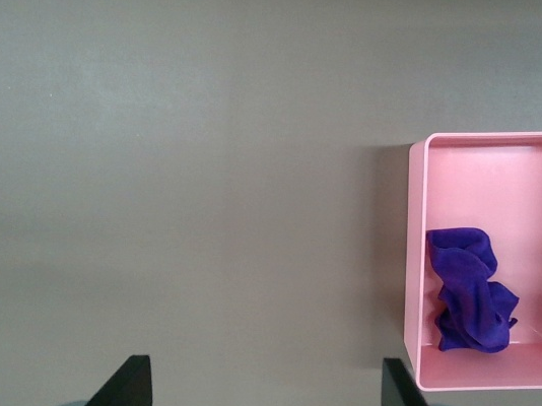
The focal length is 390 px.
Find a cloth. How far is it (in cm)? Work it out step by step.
Pixel: (475, 321)
Edges: (468, 227), (480, 351)
Size in the image = √((480 − 468)² + (351 − 227)²) = 125 px
Real size ≈ 17.1 cm
Distance = focal length × real size / size in the image = 390 × 17.1 / 125 = 53.4 cm
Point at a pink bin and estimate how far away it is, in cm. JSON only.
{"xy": [541, 191], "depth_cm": 54.5}
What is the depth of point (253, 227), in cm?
56.1
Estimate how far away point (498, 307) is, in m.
0.549
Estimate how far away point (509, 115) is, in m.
0.530
